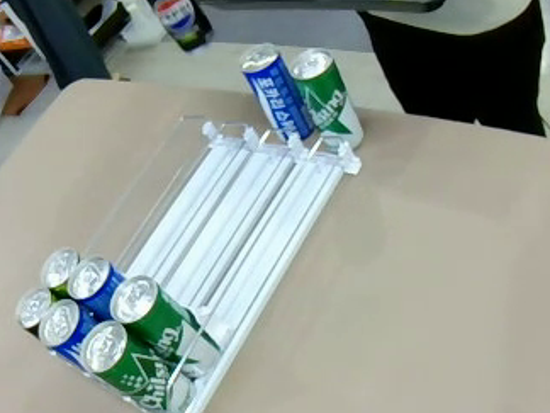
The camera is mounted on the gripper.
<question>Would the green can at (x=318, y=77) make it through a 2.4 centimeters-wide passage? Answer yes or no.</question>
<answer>No.</answer>
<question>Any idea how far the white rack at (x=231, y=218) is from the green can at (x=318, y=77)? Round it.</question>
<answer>About 21 centimeters.</answer>
